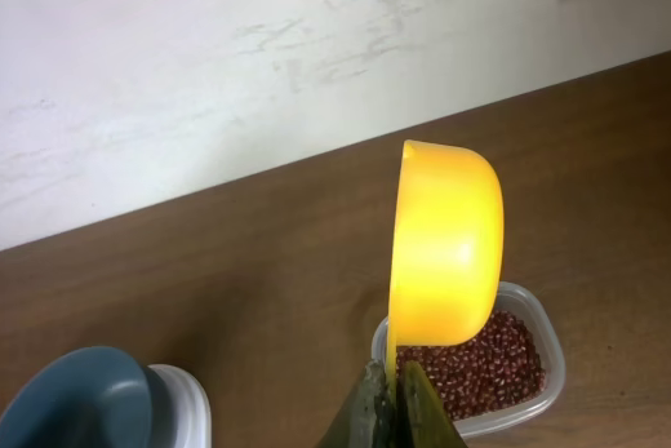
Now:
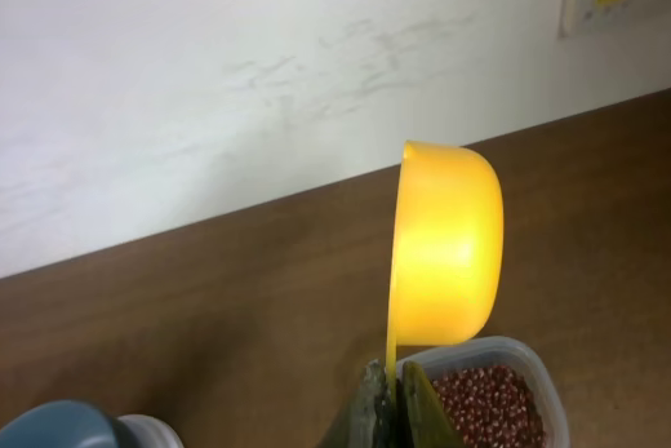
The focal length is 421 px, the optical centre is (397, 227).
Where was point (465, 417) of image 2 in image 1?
[468, 356]
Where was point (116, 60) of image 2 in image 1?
[133, 23]
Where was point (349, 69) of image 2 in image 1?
[356, 31]
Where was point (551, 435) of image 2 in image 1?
[549, 371]
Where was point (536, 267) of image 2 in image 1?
[536, 223]
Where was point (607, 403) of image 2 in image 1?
[602, 344]
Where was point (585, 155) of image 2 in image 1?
[585, 117]
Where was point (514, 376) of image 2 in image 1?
[514, 320]
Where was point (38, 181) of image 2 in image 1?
[59, 146]
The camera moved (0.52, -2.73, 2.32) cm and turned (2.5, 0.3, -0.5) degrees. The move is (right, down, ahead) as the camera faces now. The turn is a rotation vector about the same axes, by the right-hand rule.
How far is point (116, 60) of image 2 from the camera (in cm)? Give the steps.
Match in image 1: (133, 23)
Lens distortion: small
With the camera's turn undone = (133, 23) rotated by (-2.5, -0.3, 0.5) degrees = (137, 42)
Shift in x = 137 - 116 = 21 px
Pixels from centre = 137 - 397 = -260 px
Depth = (focal length * move right - pixels from centre * move ahead) / shift = (421 * 0.52 - (-260) * 2.32) / 21 = (218.92 - (-603.2)) / 21 = 822.12 / 21 = 39.1 cm
